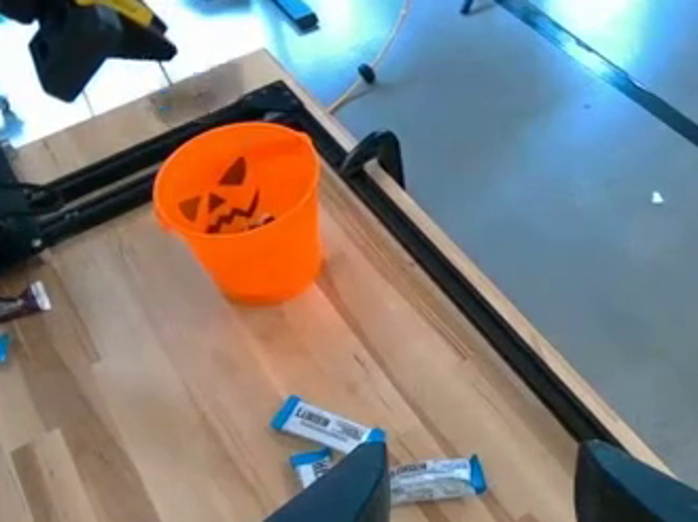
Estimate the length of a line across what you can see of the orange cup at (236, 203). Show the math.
True size ≈ 16.8 cm
Endpoints: (234, 124), (239, 300)
Size in pixels = √((239 - 234)² + (300 - 124)²) = 176 px
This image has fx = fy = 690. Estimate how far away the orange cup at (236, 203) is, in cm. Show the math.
Distance = focal length · true size / size in pixels = 690 · 16.8 / 176 = 65.9 cm
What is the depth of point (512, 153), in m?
2.06
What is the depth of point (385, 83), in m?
2.28
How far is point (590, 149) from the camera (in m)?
2.06
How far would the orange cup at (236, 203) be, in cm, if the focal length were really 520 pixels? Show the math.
Distance = focal length · true size / size in pixels = 520 · 16.8 / 176 = 49.6 cm
